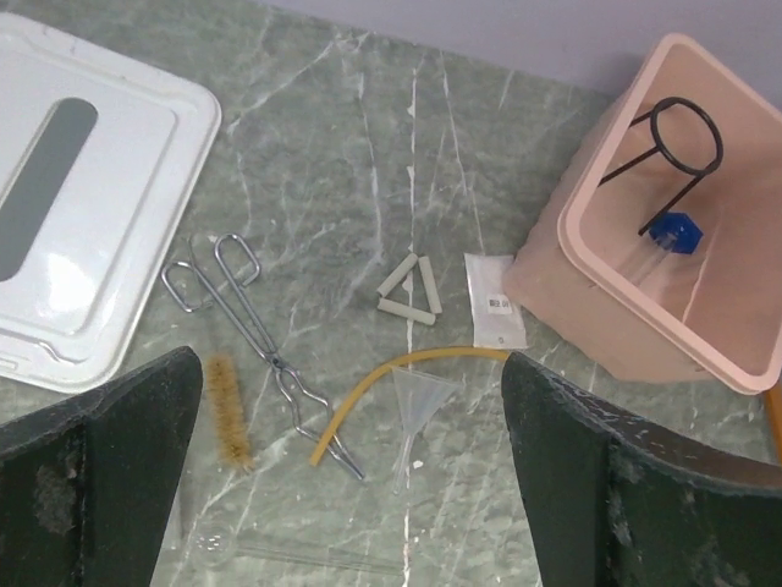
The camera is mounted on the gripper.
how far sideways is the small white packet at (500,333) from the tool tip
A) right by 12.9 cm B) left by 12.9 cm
A) right by 12.9 cm
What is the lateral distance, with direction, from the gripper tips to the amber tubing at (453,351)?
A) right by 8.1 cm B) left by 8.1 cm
A) right by 8.1 cm
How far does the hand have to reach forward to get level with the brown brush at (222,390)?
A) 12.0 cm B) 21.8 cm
A) 12.0 cm
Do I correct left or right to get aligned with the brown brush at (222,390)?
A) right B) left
B) left
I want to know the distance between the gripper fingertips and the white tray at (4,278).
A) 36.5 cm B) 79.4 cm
A) 36.5 cm
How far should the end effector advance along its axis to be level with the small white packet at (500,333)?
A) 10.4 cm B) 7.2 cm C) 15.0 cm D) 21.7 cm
D) 21.7 cm
